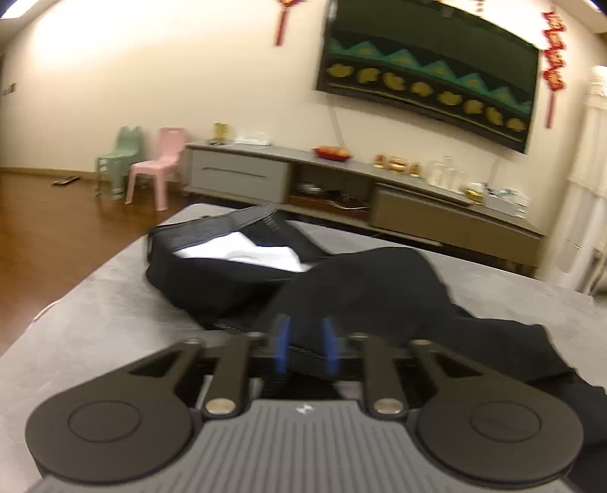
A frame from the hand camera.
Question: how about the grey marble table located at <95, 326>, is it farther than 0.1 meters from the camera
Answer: Yes

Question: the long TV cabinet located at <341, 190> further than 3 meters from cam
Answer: No

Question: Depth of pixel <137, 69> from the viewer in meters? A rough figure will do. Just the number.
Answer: 1.6

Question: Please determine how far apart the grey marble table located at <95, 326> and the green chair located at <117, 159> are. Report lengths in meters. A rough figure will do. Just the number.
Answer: 1.9

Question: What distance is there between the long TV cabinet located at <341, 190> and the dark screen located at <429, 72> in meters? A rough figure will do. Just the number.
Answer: 0.9

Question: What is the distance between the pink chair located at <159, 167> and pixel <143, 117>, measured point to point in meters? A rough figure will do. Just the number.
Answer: 0.6

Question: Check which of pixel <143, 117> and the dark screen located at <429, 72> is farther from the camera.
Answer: pixel <143, 117>

